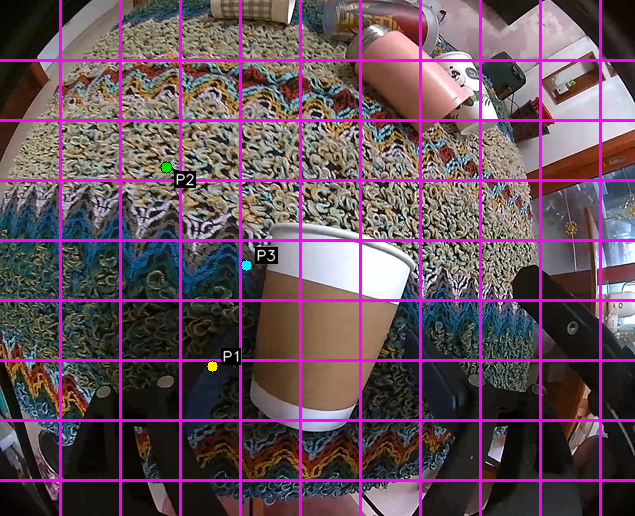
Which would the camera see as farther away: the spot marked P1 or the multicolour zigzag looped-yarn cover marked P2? The farther one is the multicolour zigzag looped-yarn cover marked P2.
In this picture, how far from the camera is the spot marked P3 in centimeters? The depth is 13.8 centimeters.
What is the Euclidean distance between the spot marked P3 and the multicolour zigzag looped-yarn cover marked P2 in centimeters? Looks like 8.5 centimeters.
